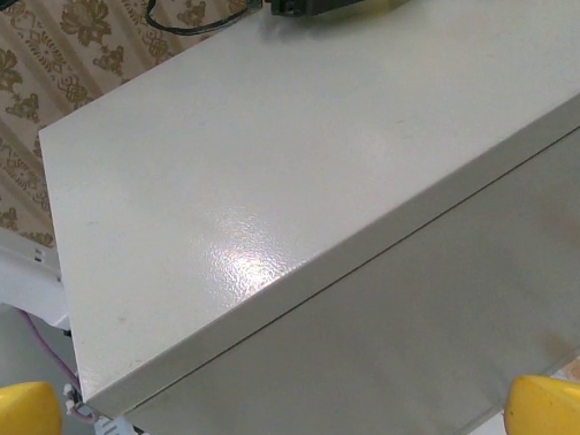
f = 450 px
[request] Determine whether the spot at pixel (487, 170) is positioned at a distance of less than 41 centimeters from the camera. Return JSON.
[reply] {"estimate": true}
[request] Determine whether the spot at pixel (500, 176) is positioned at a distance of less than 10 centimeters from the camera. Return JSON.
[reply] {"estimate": false}
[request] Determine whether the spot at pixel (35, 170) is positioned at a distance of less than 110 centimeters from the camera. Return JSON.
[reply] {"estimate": true}
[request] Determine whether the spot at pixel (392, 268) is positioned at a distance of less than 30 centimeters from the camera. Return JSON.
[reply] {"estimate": true}
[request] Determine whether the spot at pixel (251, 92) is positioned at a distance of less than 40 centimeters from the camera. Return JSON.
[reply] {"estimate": true}
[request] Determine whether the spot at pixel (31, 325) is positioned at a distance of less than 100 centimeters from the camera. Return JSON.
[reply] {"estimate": true}
